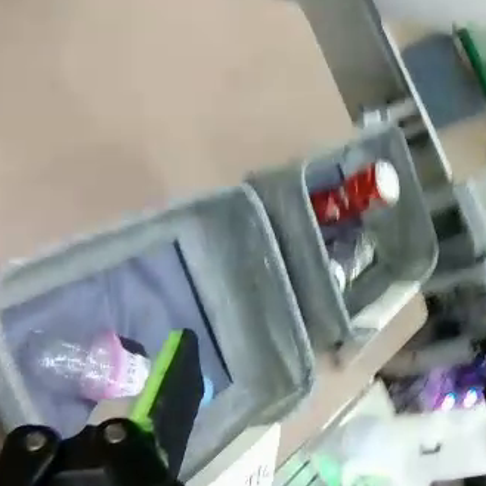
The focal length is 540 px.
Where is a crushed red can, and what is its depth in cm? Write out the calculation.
Pixel: (371, 186)
Endpoints: (350, 176), (362, 213)
Span in the image = √((362 - 350)² + (213 - 176)²) = 39 px
Physical span ≈ 5.1 cm
Distance = focal length × physical span / span in the image = 540 × 5.1 / 39 = 70.6 cm
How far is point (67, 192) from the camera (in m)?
0.468
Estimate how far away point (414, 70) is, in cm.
165.9
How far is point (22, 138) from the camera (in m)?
0.445
